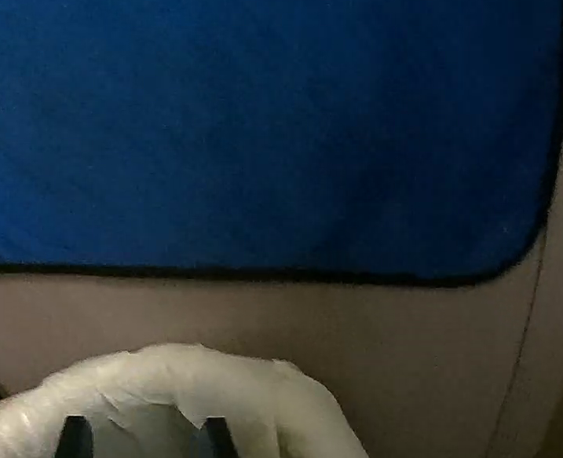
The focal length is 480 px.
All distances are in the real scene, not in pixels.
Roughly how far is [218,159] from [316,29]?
7.3 cm

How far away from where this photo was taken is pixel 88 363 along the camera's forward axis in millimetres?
257

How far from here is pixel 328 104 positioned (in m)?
0.200

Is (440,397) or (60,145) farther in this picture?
(440,397)

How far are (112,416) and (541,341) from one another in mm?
265

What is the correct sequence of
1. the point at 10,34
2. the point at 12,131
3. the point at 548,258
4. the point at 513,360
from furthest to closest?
the point at 513,360 → the point at 548,258 → the point at 12,131 → the point at 10,34

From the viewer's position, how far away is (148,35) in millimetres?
187

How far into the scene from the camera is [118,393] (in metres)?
0.247

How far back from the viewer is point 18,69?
19.1 centimetres

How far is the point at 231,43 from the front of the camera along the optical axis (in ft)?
0.619

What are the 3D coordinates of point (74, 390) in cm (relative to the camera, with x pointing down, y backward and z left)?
(9.0, -24.3, 11.5)

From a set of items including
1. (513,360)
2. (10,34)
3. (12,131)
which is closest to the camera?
(10,34)

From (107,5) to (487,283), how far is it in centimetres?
22.7

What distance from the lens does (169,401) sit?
0.814 ft

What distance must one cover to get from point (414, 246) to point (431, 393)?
0.368 feet

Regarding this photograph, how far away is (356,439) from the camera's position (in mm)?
199

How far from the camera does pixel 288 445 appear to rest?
210mm

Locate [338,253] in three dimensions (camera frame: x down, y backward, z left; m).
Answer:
(0.011, -0.235, -0.028)

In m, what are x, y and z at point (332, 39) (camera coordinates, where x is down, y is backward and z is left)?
(-0.076, -0.187, -0.024)

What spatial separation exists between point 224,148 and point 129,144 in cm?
4.3

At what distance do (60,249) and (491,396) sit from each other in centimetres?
28.2

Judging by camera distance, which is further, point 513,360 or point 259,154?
point 513,360

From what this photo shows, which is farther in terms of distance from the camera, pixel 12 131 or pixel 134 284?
pixel 134 284
